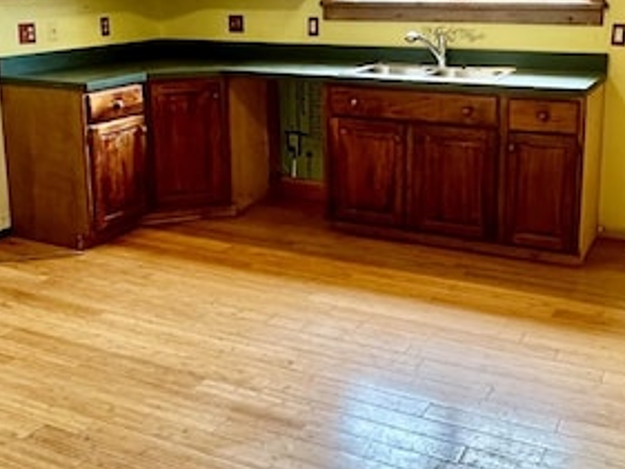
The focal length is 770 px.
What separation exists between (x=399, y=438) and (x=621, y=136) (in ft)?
7.62

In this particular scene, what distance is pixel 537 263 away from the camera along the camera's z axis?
3874 millimetres

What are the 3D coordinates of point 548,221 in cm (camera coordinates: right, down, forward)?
(117, -7, 379)

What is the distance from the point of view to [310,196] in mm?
5087

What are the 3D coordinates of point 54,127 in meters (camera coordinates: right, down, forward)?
(-1.38, -0.58, 4.13)

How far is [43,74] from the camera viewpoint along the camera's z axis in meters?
4.37

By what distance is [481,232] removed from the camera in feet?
13.0

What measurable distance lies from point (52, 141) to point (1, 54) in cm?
59

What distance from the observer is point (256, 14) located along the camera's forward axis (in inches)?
192

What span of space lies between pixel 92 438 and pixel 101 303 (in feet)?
3.56

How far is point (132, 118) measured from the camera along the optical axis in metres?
4.30

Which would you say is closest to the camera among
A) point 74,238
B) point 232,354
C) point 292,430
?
point 292,430

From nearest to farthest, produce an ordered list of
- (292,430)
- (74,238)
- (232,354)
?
1. (292,430)
2. (232,354)
3. (74,238)

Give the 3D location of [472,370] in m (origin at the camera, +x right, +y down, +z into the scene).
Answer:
(0.60, 0.49, 2.92)

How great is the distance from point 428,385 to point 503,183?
1395 millimetres

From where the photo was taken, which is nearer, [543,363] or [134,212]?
[543,363]

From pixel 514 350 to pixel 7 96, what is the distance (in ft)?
9.81

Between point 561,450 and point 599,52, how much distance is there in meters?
2.30

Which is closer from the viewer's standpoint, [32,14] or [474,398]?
[474,398]

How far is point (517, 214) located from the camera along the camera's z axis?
3.86m

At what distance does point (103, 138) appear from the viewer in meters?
4.14

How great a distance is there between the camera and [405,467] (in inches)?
94.6

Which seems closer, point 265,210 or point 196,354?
point 196,354
